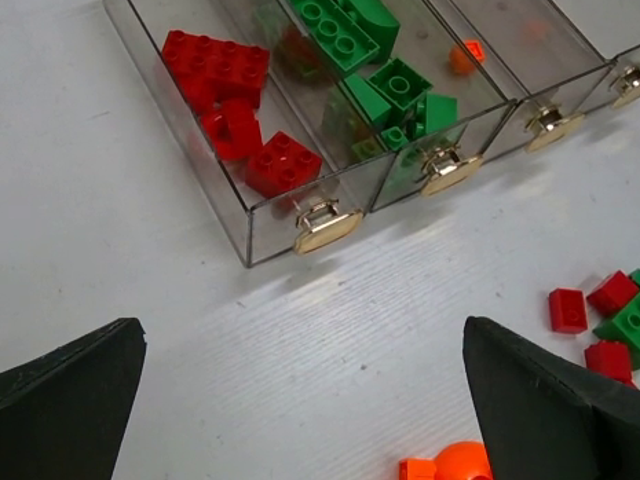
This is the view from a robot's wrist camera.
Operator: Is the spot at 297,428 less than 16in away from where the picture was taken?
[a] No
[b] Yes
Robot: [b]
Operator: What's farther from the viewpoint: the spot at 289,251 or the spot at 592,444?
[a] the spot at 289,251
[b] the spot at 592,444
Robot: [a]
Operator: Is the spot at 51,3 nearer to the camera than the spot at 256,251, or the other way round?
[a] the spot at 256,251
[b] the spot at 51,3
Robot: [a]
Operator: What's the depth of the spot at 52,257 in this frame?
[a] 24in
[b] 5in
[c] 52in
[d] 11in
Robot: [d]
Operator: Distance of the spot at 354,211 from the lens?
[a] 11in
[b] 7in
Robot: [a]
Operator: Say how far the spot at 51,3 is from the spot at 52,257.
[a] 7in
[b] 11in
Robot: [a]
